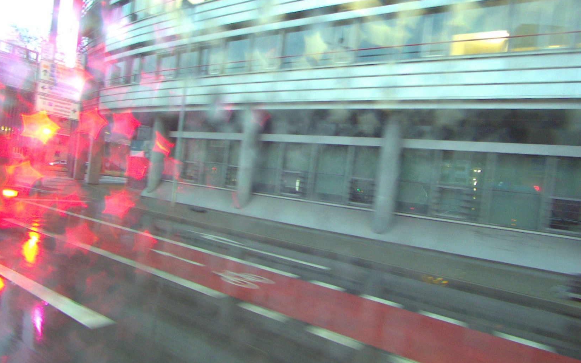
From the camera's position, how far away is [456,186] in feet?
37.3

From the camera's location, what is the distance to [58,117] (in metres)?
20.1

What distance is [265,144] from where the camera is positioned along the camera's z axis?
15.4 metres

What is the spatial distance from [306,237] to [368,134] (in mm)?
4413

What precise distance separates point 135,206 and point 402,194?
1065 centimetres

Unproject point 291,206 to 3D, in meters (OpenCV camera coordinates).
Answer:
(0.03, 0.96, 13.74)

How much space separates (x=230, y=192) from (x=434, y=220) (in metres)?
8.51

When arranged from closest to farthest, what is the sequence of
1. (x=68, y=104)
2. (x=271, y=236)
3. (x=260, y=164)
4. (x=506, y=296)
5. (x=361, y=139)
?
(x=506, y=296) → (x=271, y=236) → (x=361, y=139) → (x=260, y=164) → (x=68, y=104)

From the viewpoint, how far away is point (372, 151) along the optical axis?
12978 mm

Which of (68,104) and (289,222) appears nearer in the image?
(289,222)

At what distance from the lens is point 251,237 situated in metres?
10.8

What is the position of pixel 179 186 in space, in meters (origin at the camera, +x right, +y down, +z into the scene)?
(-5.52, 0.24, 17.31)

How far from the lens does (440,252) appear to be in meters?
10.5

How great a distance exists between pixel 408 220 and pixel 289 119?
6.17 meters

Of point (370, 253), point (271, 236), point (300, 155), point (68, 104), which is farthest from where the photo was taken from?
point (68, 104)

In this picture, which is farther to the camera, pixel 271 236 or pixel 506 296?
pixel 271 236

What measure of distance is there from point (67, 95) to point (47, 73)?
4.63ft

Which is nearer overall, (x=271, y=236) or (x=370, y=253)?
(x=370, y=253)

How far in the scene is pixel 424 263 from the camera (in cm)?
929

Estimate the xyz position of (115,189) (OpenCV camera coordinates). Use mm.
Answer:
(-11064, 490, 21926)

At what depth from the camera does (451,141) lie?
11343 mm

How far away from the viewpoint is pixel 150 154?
2116cm

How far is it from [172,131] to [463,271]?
1498 centimetres
